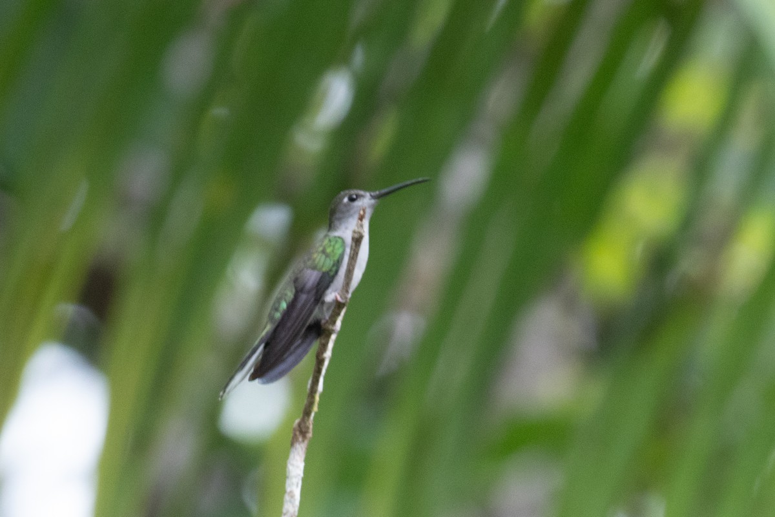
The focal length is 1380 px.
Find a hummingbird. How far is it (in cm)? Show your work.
Position in the image: (310, 291)
Opposite edges: (222, 397), (419, 178)
Apparent size = sqrt((419 - 222)^2 + (397 - 178)^2) = 295 px
True size ≈ 12.0 cm
Distance = focal length * true size / apparent size = 1380 * 12.0 / 295 = 56.1 cm
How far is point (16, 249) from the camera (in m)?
0.500
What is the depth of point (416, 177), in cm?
52.7
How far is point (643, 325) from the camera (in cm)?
56.7
